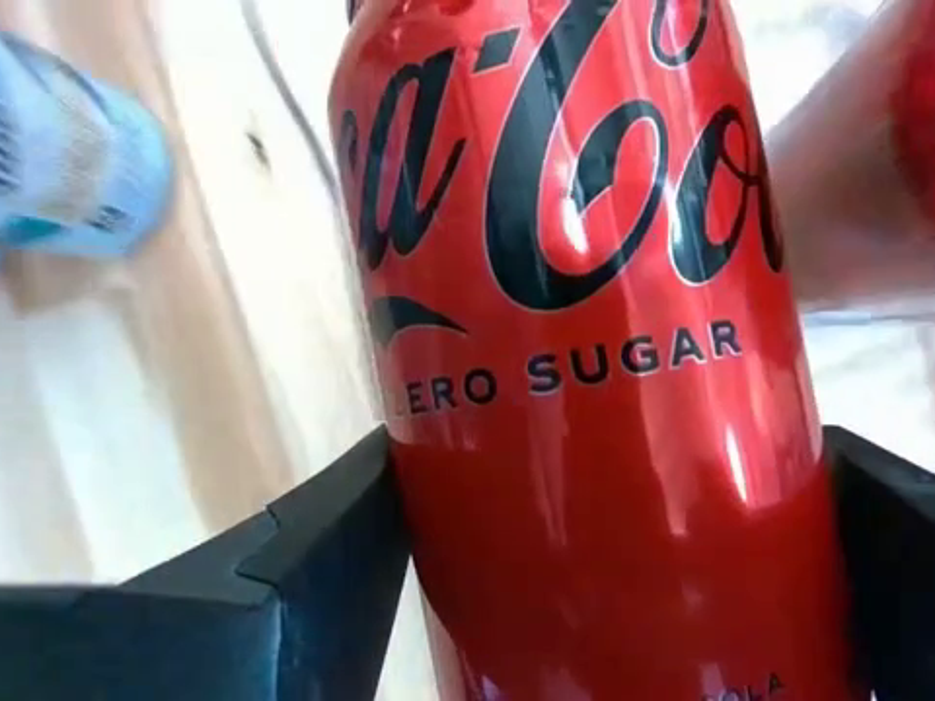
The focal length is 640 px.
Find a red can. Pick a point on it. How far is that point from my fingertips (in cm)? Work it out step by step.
Where the fingertips would meet: pixel (598, 462), depth ≈ 10.9 cm
Red can: pixel (602, 415), depth ≈ 7.4 cm
Forward = object depth - fingertip depth = 7.4 - 10.9 = -3.5 cm
Right of the fingertips ≈ -0.3 cm
Down from the fingertips ≈ -1.1 cm
Total distance = sqrt(forward^2 + right^2 + down^2) = sqrt((-3.5)^2 + (-0.3)^2 + (-1.1)^2) = 3.7 cm
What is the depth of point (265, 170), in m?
0.212
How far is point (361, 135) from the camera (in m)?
0.084
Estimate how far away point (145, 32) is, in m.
0.213
